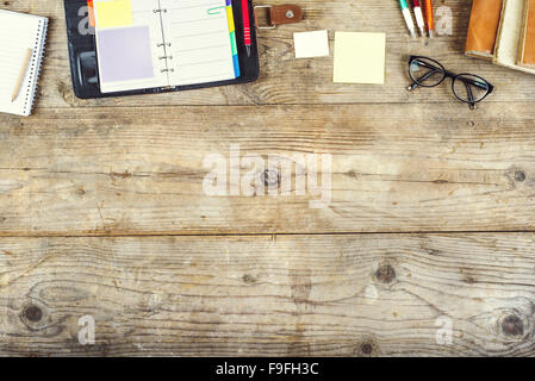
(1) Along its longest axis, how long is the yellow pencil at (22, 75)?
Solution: 3 inches
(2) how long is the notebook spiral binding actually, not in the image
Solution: 6 inches
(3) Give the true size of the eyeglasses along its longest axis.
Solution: 5 inches
